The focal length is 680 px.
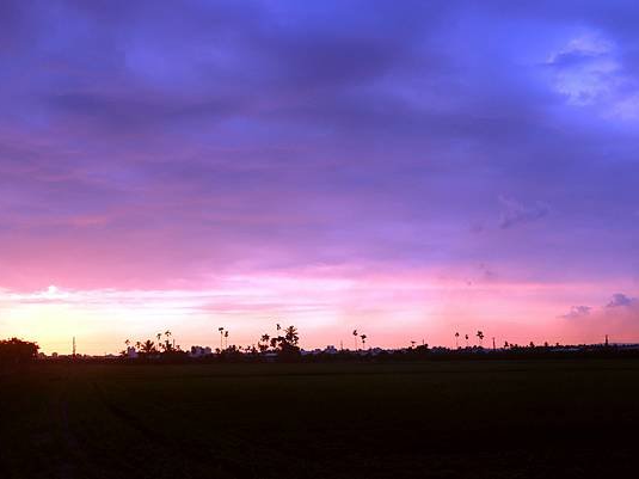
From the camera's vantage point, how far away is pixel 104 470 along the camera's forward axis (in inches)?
832

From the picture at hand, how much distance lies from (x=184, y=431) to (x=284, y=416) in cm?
776

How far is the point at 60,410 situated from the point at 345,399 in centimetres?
1879

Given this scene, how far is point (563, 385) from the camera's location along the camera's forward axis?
57.7 metres

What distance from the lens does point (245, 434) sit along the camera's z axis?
29.5 m

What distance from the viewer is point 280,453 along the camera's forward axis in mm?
23984

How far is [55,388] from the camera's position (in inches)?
2695

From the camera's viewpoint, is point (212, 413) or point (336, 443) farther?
point (212, 413)

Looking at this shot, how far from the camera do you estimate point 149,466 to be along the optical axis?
21.7m

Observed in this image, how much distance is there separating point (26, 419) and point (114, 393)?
2395 cm

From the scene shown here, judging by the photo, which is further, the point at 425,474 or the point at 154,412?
the point at 154,412

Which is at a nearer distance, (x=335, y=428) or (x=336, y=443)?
(x=336, y=443)

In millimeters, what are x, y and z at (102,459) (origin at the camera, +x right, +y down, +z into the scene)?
(-7428, 7515, 23133)

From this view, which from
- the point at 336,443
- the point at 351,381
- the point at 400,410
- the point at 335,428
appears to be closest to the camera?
the point at 336,443

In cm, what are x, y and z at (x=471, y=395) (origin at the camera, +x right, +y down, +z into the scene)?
(1076, 1112, 4834)

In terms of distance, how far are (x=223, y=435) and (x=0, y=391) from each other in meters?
44.6

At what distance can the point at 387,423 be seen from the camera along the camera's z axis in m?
32.3

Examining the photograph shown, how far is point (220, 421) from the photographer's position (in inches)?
1378

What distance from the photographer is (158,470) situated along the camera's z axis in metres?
21.0

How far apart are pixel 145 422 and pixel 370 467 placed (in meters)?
17.5

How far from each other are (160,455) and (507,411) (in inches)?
803

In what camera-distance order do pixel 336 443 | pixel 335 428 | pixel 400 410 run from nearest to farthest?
pixel 336 443
pixel 335 428
pixel 400 410

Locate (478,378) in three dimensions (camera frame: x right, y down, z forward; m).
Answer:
(17.56, 15.34, 75.33)
